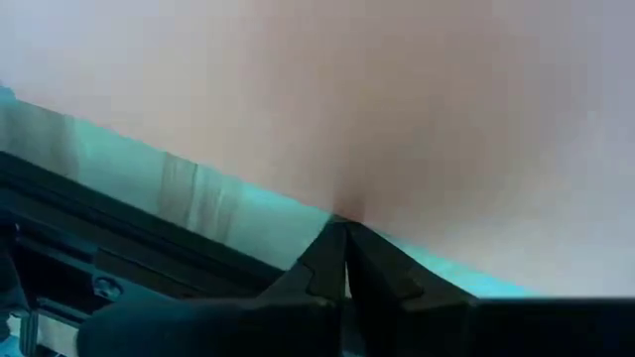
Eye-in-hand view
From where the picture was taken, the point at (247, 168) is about 10.0 centimetres away.
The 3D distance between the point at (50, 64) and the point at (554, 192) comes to 14.8 centimetres.
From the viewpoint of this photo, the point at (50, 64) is 9.5 centimetres away.
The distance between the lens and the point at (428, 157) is 8.5 centimetres.
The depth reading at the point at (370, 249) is 8.1 centimetres.
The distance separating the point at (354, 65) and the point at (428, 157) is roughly 3.1 centimetres.
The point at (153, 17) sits 8.1 centimetres from the camera.
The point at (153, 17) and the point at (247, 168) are 4.7 centimetres apart.
